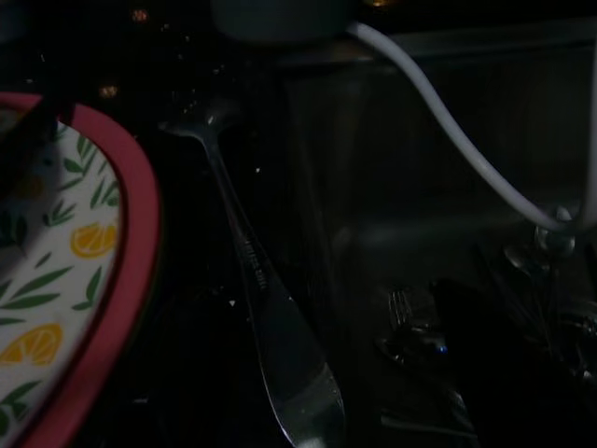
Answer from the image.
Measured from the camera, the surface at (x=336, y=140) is 30.7 cm away.
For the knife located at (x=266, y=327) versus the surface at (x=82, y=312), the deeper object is the knife located at (x=266, y=327).
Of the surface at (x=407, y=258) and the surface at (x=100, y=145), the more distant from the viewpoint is the surface at (x=407, y=258).
